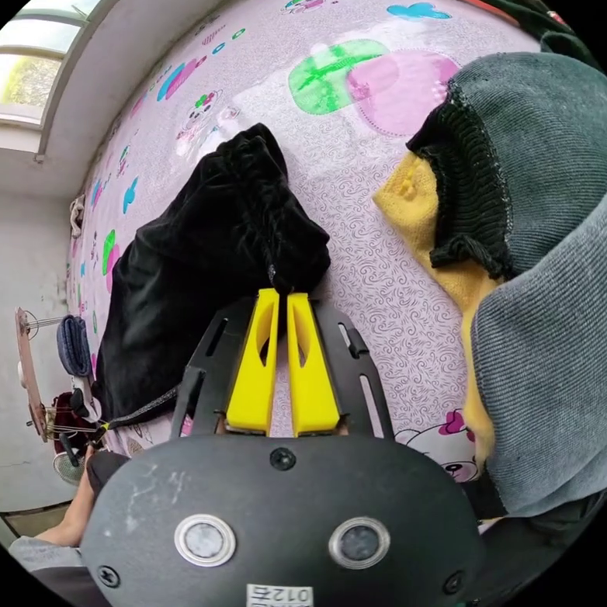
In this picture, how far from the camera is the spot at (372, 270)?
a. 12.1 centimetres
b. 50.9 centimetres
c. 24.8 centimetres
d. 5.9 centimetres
c. 24.8 centimetres
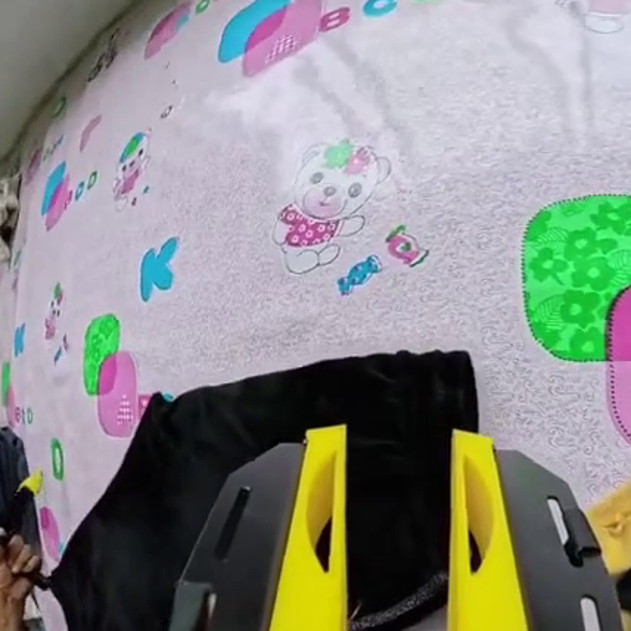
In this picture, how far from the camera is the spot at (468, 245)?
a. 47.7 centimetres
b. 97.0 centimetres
a. 47.7 centimetres
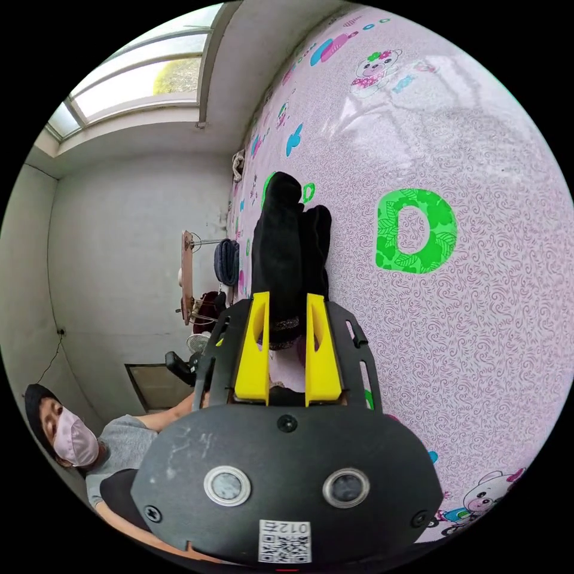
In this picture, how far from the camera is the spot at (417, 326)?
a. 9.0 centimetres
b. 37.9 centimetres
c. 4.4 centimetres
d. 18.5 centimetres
d. 18.5 centimetres
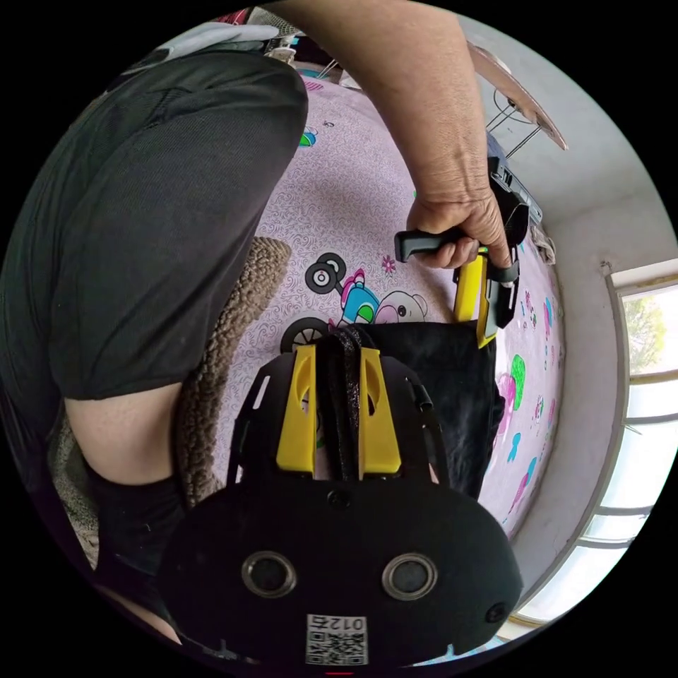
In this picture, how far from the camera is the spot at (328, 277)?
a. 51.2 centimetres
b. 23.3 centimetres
b. 23.3 centimetres
